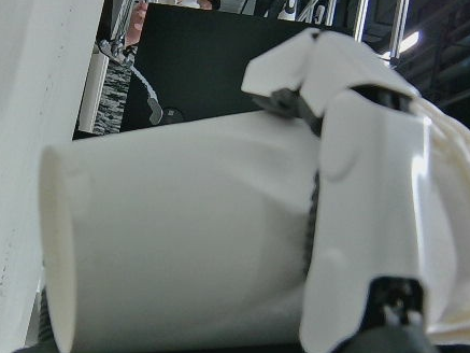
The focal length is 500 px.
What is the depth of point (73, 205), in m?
0.11
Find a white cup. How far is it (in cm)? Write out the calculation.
Position in the image: (172, 225)
Opposite edges: (43, 242), (306, 225)
Span in the image = √((306 − 43)² + (242 − 225)²) = 264 px
True span ≈ 5.9 cm
Depth = focal length × true span / span in the image = 500 × 5.9 / 264 = 11.2 cm
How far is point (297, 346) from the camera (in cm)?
10.7
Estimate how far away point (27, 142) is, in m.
0.37
